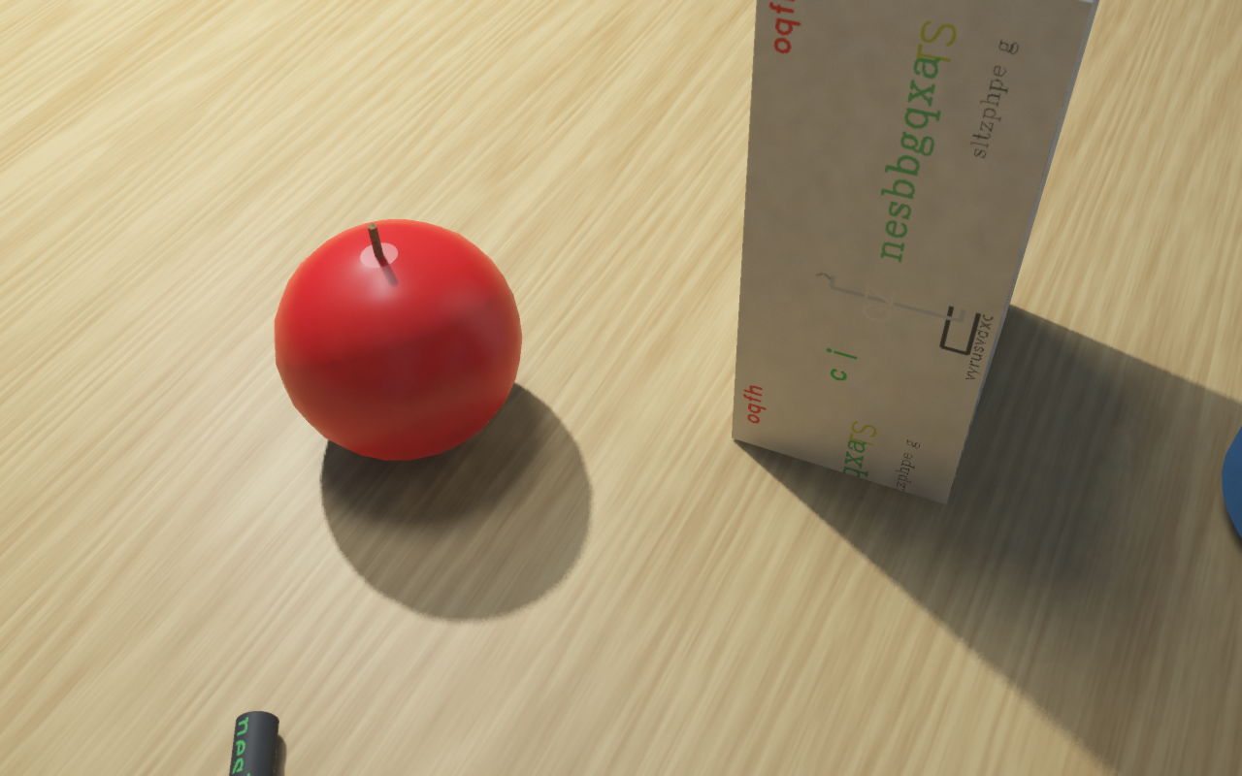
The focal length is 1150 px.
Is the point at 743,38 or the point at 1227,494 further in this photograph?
the point at 743,38

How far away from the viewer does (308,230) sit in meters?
0.427

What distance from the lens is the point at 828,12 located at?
0.240m

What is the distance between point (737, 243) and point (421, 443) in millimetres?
149

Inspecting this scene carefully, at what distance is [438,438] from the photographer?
32.4 cm

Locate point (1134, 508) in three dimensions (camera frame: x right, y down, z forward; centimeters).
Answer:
(14.7, 3.5, 33.0)

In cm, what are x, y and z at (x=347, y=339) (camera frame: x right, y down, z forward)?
(-7.2, -1.3, 30.6)

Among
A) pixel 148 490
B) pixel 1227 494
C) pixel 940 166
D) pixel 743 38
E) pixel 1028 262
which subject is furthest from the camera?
pixel 743 38

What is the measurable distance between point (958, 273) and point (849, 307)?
3.1 centimetres

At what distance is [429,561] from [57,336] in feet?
0.549

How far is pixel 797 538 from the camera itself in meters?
0.327

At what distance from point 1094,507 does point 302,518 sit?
0.229m

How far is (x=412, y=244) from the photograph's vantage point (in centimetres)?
32.0

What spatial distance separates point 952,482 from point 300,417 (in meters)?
0.199

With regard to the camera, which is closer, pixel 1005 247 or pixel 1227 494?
pixel 1005 247

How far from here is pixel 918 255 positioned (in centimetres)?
27.4

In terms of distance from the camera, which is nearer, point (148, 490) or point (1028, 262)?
point (148, 490)

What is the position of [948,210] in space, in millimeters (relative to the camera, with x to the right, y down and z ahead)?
(74, -40, 262)

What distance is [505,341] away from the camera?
1.068 feet

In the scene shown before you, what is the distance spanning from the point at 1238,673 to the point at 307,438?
0.884 ft

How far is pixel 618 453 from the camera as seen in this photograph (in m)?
0.351

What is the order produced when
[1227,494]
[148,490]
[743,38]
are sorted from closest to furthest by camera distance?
[1227,494]
[148,490]
[743,38]

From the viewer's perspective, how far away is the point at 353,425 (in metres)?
0.316
